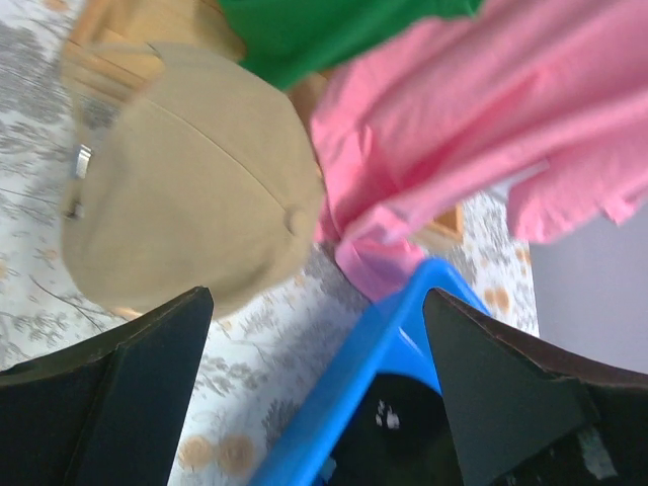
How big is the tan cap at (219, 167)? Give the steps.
Actual size ≈ 17.1 cm
Endpoints: (136, 311), (268, 85)
Apparent size = √((268 - 136)² + (311 - 85)²) = 262 px
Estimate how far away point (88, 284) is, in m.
0.236
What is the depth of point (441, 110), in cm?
41.9
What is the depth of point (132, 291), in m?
0.236
